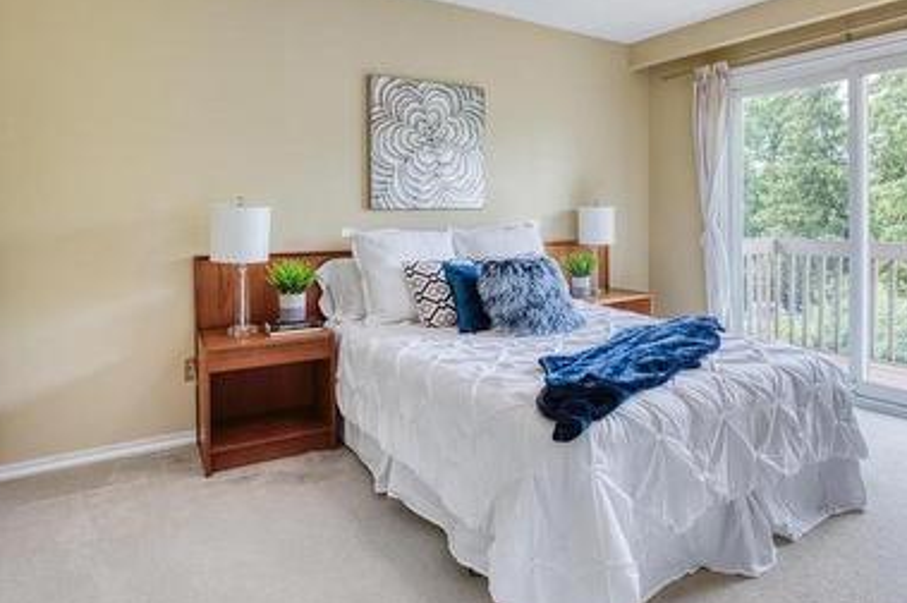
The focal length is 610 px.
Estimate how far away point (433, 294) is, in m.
2.97
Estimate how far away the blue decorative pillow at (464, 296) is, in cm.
285.0
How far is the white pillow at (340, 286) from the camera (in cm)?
321.3
